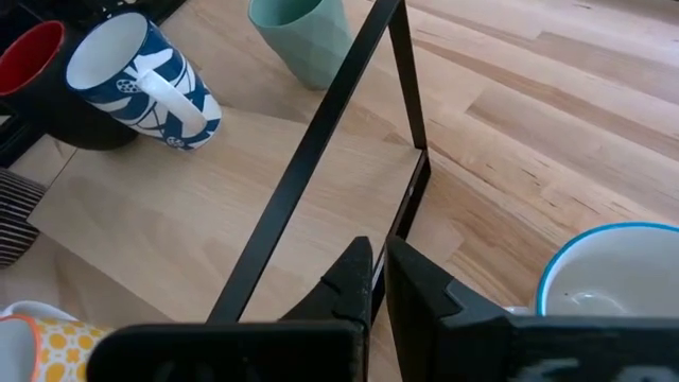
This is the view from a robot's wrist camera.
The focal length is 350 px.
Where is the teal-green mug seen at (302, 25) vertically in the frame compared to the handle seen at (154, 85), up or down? up
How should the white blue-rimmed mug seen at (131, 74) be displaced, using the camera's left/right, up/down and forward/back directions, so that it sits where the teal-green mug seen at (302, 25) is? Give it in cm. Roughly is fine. right by 12 cm, up by 6 cm, forward by 5 cm
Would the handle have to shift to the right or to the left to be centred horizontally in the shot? right
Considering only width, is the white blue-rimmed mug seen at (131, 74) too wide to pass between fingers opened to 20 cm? no
